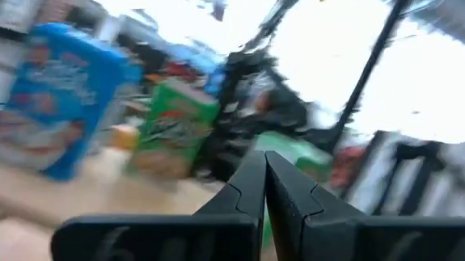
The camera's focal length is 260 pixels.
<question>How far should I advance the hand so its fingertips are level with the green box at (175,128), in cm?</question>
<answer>Approximately 19.3 cm</answer>
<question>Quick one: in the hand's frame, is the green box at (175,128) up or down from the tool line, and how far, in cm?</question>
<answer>Down by 6.3 cm</answer>
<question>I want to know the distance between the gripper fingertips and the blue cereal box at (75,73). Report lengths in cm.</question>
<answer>Approximately 20.2 cm</answer>
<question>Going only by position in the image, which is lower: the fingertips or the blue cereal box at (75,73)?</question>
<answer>The fingertips</answer>
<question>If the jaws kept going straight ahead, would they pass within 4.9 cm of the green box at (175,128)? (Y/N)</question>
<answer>N</answer>
